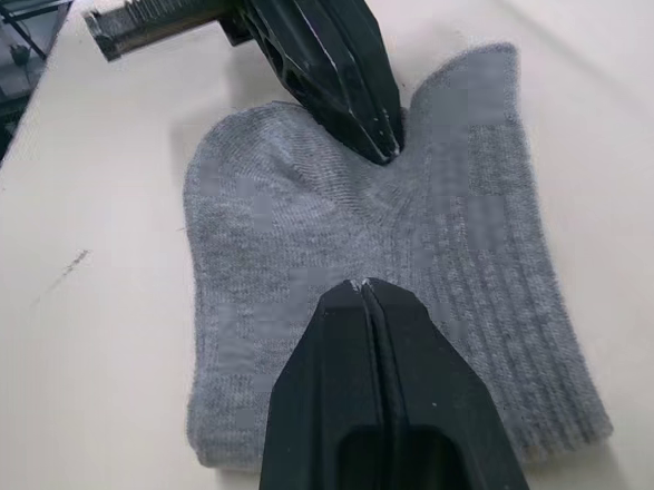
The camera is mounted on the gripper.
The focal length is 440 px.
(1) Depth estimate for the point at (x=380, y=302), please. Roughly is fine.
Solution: About 8 cm from the camera.
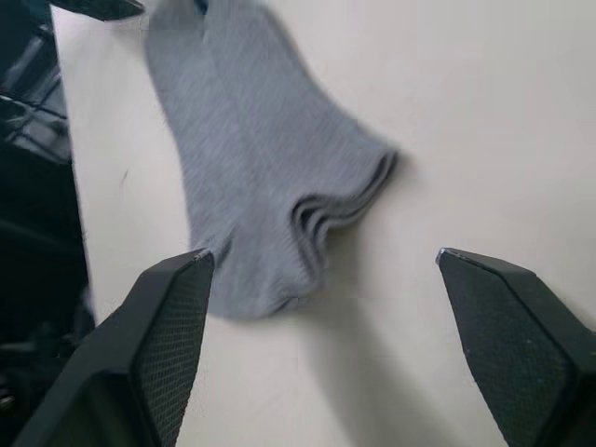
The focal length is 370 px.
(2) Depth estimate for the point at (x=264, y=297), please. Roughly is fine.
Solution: About 14 cm from the camera.
